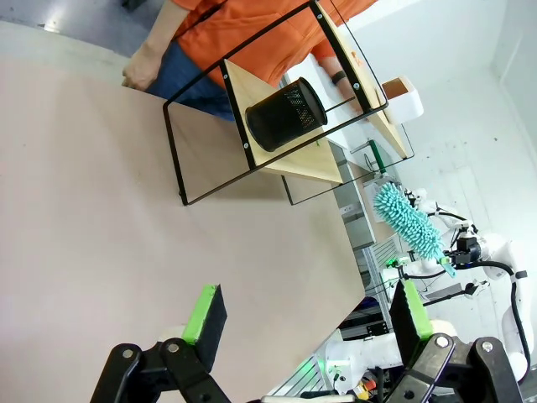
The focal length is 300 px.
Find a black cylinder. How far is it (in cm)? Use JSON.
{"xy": [291, 112], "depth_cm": 40.0}
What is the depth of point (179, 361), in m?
0.09
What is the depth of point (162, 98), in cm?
60.8
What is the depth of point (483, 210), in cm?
251.6
